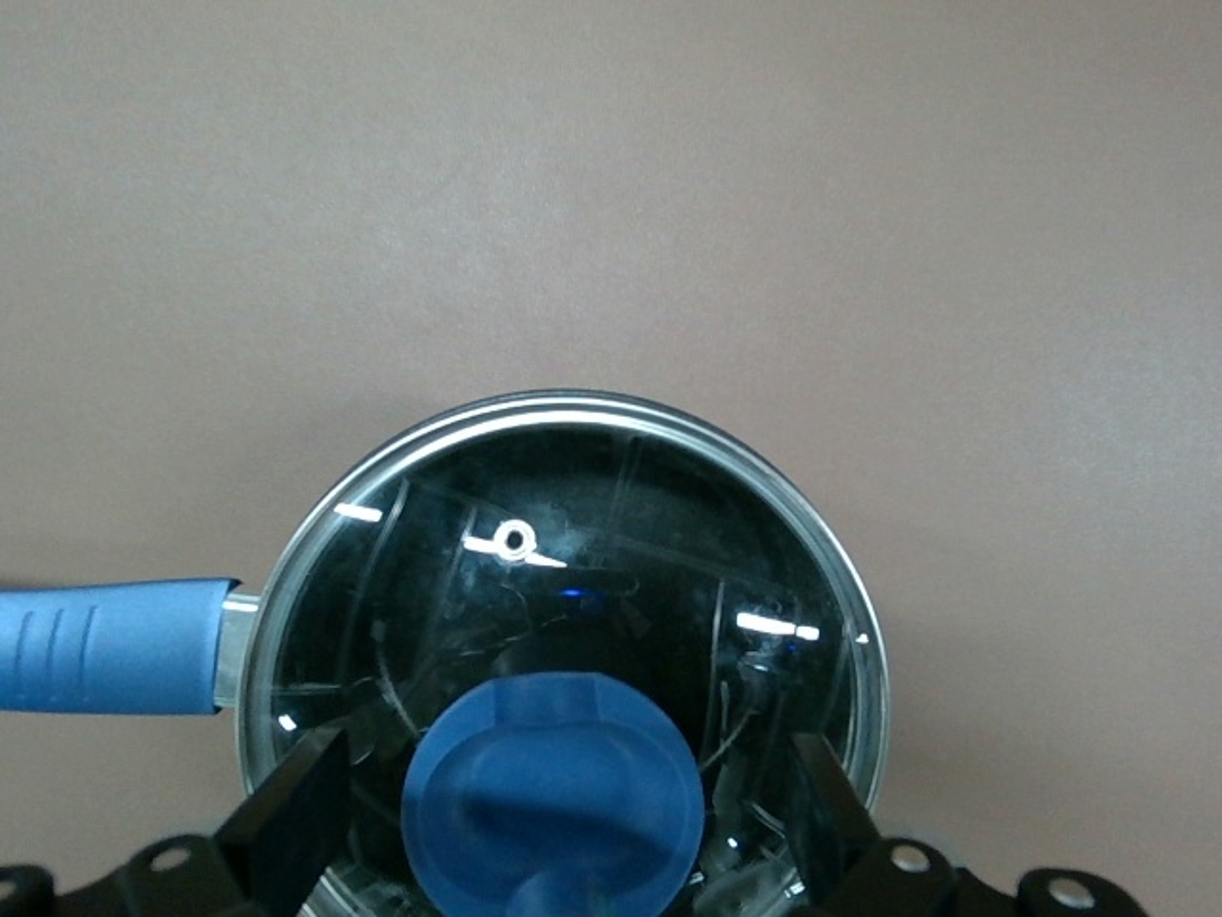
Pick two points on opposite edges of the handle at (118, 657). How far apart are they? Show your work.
Physical span ≈ 3.4 cm
Edges: (118, 585), (118, 713)
Span in the image = 713 - 585 = 128 px
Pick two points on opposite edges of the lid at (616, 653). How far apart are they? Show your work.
Physical span ≈ 15.9 cm
Edges: (250, 655), (880, 652)
Span in the image = √((880 - 250)² + (655 - 652)²) = 630 px
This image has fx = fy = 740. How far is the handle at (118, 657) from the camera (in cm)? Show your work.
Distance from the camera = focal length · physical span / span in the image = 740 · 3.4 / 128 = 19.7 cm
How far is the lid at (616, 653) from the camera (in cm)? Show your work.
Distance from the camera = focal length · physical span / span in the image = 740 · 15.9 / 630 = 18.7 cm
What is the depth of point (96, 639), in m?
0.192
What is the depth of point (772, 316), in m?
0.276
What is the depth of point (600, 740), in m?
0.146
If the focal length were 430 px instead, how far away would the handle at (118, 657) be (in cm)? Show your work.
Distance from the camera = focal length · physical span / span in the image = 430 · 3.4 / 128 = 11.4 cm
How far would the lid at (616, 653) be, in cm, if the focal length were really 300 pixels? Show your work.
Distance from the camera = focal length · physical span / span in the image = 300 · 15.9 / 630 = 7.6 cm
